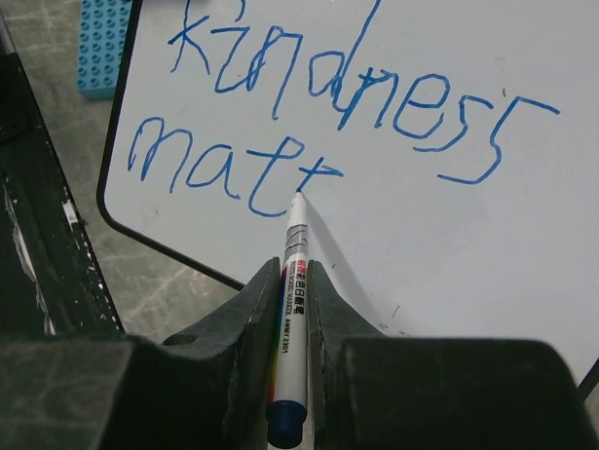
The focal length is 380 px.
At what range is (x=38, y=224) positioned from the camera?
434 millimetres

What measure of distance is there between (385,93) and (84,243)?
0.383m

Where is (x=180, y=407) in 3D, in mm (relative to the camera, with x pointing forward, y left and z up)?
(48, 15, -23)

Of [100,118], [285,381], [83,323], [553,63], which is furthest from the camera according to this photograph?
[100,118]

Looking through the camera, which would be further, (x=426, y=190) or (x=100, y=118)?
(x=100, y=118)

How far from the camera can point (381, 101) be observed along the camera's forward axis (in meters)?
0.184

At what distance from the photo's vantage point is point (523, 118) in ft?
0.548

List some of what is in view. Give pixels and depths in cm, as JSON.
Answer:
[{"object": "white marker", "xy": [291, 292], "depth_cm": 12.5}]

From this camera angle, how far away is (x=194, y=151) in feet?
0.721

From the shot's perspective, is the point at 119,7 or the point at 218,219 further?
the point at 119,7

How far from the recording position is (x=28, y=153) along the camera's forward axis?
0.456m

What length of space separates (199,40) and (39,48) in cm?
41.9

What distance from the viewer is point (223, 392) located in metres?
0.055

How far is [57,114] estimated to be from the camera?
0.468 m

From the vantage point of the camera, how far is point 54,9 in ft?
1.653

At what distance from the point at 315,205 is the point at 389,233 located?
0.041m

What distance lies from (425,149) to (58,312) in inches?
16.18

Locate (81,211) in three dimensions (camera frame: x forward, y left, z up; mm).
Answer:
(438, 248, 15)
